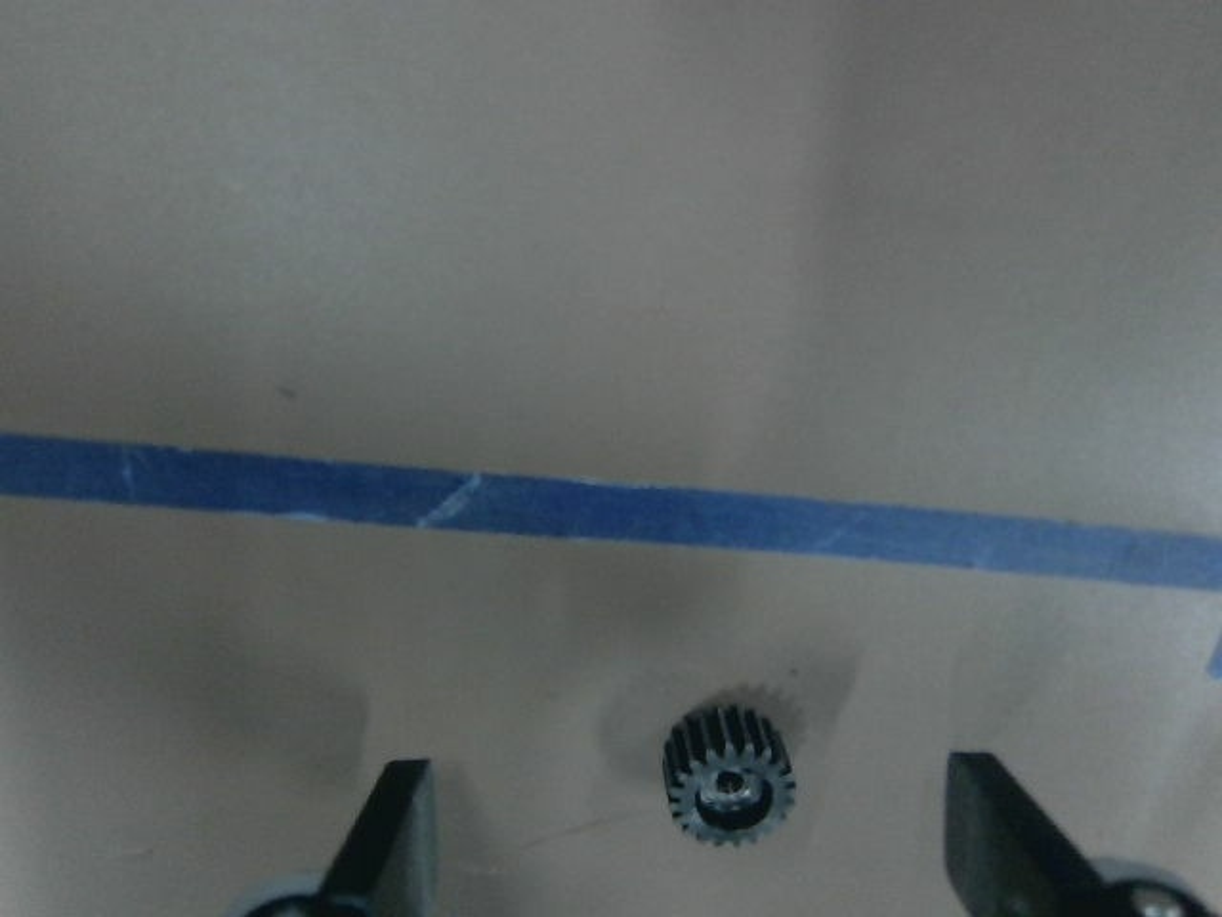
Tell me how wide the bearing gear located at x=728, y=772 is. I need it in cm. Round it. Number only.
2
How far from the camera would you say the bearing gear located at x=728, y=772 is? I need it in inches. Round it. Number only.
6
